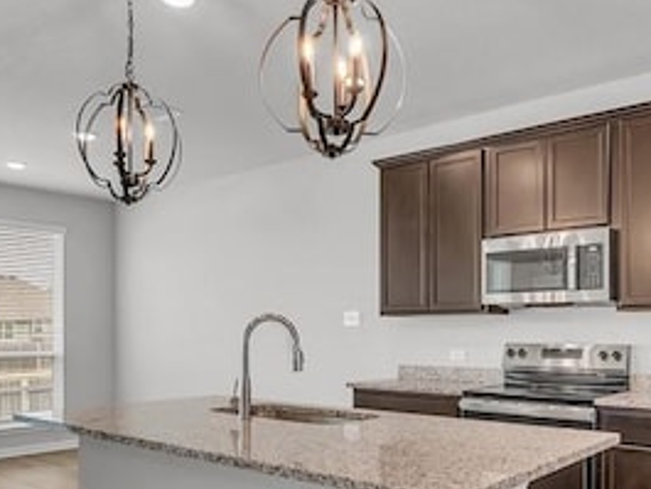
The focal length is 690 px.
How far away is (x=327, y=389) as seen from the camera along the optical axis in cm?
549

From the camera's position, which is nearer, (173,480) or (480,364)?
(173,480)

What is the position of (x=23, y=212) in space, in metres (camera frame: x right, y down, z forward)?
(-3.03, -0.28, 7.02)

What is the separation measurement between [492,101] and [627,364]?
6.15 feet

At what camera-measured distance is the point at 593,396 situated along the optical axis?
365 centimetres

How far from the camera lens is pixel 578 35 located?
3.66 metres

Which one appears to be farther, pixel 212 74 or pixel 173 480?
pixel 212 74

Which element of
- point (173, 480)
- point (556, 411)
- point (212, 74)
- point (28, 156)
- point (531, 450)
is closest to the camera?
point (531, 450)

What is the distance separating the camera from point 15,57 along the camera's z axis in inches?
156

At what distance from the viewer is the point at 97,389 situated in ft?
24.5

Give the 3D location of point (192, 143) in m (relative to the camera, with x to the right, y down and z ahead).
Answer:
(-1.05, -0.76, 5.61)

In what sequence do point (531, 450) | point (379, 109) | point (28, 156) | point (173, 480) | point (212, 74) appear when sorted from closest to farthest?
1. point (531, 450)
2. point (173, 480)
3. point (212, 74)
4. point (379, 109)
5. point (28, 156)

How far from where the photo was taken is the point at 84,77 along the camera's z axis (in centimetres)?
426

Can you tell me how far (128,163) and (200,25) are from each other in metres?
1.20

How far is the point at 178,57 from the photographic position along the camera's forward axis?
3954 millimetres

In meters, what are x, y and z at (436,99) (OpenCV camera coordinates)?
(0.71, -0.90, 4.63)

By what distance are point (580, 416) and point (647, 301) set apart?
0.75m

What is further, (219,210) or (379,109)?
(219,210)

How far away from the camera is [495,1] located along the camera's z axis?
331 centimetres

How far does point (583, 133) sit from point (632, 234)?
0.66 meters

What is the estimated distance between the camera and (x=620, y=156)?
12.9ft

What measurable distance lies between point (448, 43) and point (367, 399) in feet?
7.41

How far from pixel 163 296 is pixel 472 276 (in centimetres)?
374
